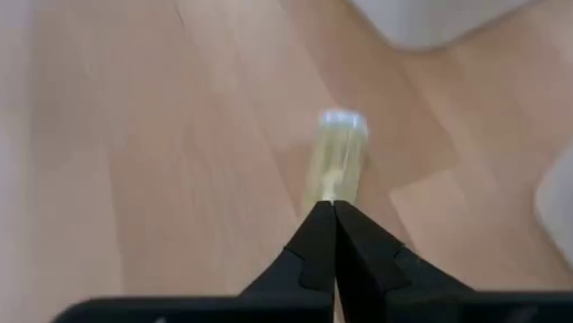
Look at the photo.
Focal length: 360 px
distance from the surface at x=192, y=0 to the bottle at x=338, y=150 is roughly 0.173 meters
Measured from the camera, the farther of the surface at x=430, y=121 and the surface at x=192, y=0 is the surface at x=192, y=0.
The actual distance between the surface at x=430, y=121 and the surface at x=20, y=58 is close to 0.293 meters.
Between the surface at x=20, y=58 and the surface at x=33, y=239, the lens is nearest to the surface at x=33, y=239.
In camera coordinates, the bottle at x=338, y=150 has a depth of 0.194 meters.
The z-distance from the camera to the surface at x=360, y=119 is 0.203 meters.
The z-distance from the camera to the surface at x=231, y=205 is 0.194 meters.
The surface at x=33, y=239 and the surface at x=231, y=205 are 0.111 meters apart.
